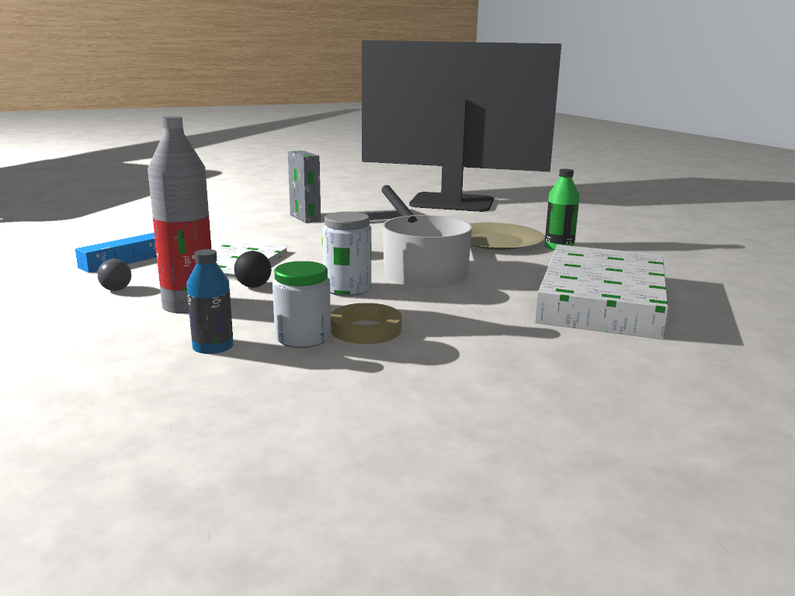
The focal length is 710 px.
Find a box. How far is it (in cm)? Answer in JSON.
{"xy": [604, 292], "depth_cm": 114.5}
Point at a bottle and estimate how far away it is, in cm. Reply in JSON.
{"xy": [562, 212], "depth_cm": 153.0}
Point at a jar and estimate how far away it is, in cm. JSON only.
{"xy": [301, 304], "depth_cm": 102.4}
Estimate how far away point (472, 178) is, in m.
2.345
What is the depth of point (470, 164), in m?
1.938
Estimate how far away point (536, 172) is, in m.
2.459
